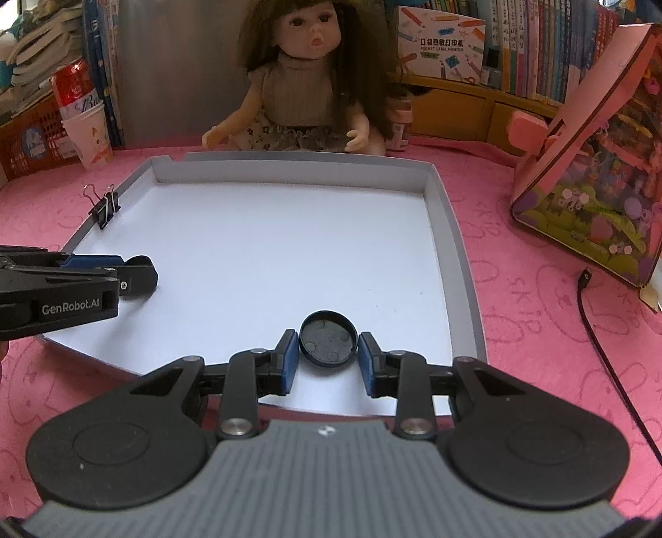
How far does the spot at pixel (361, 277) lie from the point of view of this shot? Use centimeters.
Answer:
21.5 centimeters
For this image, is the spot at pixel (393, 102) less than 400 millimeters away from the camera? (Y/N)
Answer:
Y
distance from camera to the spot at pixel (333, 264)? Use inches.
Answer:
8.8 inches
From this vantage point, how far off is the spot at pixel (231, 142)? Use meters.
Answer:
0.320 meters
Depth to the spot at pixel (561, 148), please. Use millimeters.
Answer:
196 millimeters
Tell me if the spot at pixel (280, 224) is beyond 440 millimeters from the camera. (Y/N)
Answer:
N
